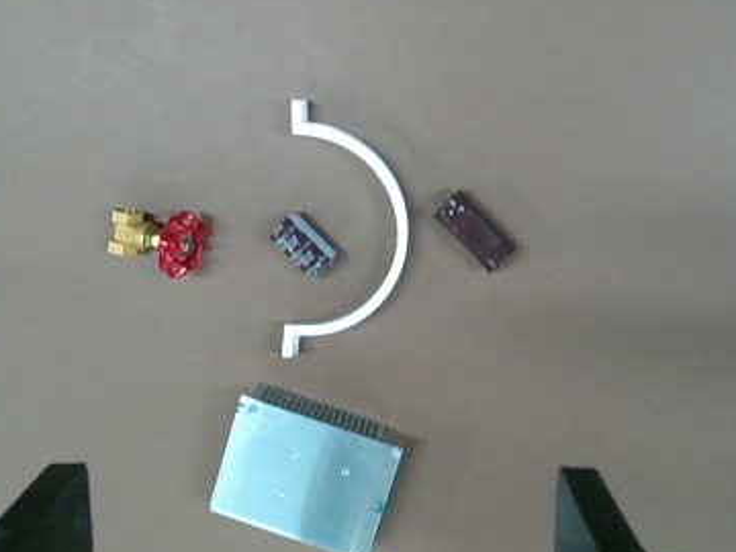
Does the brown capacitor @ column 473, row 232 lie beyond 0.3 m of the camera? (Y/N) Y
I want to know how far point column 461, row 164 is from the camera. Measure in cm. Its depth is about 60.4 cm.
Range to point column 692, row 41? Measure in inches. Somewhere near 22.4 in.
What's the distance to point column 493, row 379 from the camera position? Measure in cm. 63.2 cm.
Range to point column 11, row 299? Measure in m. 0.663 m, roughly.
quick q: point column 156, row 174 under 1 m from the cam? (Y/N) Y
